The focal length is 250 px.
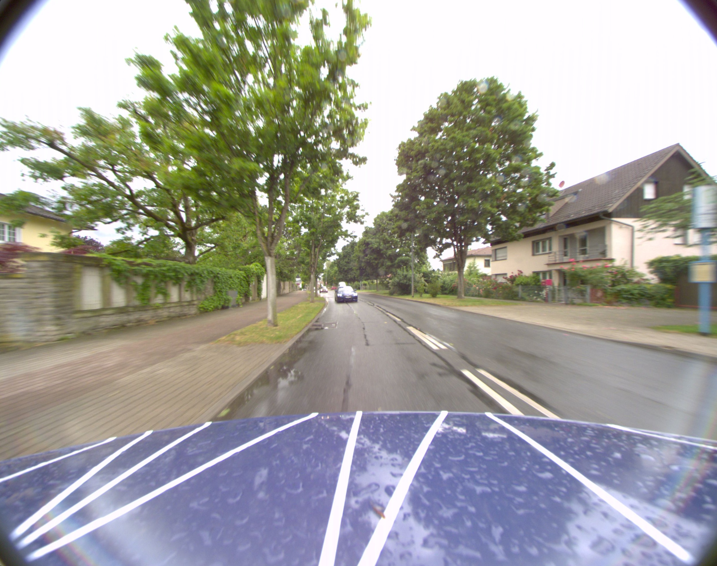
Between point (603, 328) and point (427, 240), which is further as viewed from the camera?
point (427, 240)

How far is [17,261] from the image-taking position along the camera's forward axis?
6712mm

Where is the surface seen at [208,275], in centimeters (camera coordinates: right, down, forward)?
(-734, -48, 1222)

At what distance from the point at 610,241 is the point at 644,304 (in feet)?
18.7

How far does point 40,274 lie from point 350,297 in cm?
1735

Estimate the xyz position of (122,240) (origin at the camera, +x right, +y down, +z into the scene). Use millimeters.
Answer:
(-12922, -2501, 13726)

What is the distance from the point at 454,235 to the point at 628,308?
989cm

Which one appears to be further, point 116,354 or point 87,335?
point 87,335

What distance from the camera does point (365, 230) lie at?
34.3 metres

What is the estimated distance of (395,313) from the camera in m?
13.5

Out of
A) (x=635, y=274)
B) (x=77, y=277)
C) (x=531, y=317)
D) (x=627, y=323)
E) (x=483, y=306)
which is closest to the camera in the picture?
(x=77, y=277)

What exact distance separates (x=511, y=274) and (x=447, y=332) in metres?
22.6

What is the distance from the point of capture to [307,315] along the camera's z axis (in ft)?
43.4

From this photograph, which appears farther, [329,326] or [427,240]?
[427,240]

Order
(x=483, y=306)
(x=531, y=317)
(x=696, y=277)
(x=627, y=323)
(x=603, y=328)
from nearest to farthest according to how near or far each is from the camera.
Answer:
1. (x=696, y=277)
2. (x=603, y=328)
3. (x=627, y=323)
4. (x=531, y=317)
5. (x=483, y=306)

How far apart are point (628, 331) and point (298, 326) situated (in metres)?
10.3

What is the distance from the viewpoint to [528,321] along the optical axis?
918cm

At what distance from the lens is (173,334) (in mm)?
7815

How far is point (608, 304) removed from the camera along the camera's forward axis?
13477 mm

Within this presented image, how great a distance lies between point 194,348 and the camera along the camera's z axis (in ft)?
20.9

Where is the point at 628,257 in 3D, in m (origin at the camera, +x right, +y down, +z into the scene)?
(18.09, -1.92, 16.93)

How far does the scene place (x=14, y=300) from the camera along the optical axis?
5.73m

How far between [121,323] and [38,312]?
2.02m
